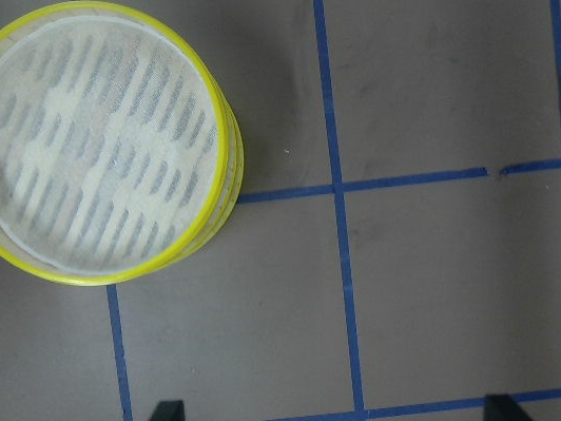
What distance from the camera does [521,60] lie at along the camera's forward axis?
0.483 m

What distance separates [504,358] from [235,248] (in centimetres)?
30.3

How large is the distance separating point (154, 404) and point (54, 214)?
0.750ft

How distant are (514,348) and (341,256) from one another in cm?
20.5

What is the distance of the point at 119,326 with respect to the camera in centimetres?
50.9

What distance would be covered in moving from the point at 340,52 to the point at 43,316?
40.7cm

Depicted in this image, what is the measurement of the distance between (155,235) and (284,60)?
217 millimetres

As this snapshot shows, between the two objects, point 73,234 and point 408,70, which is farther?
point 408,70

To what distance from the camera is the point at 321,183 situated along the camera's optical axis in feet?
1.626

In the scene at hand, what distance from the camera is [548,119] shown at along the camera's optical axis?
48.5 cm

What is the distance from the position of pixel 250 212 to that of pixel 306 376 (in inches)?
7.11

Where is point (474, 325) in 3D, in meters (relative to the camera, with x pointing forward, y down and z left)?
(0.496, 0.120, -0.201)

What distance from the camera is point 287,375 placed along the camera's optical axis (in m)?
0.505

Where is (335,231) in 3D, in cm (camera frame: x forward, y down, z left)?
(49.7, 2.2, -5.7)

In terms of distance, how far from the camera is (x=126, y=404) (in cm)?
51.3

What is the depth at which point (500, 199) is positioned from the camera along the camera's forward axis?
490mm

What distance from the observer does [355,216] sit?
0.496 m

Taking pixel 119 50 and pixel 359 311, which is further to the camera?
pixel 359 311

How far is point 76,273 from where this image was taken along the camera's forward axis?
41.3cm

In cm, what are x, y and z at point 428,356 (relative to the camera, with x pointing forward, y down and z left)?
(49.9, 15.2, -15.5)
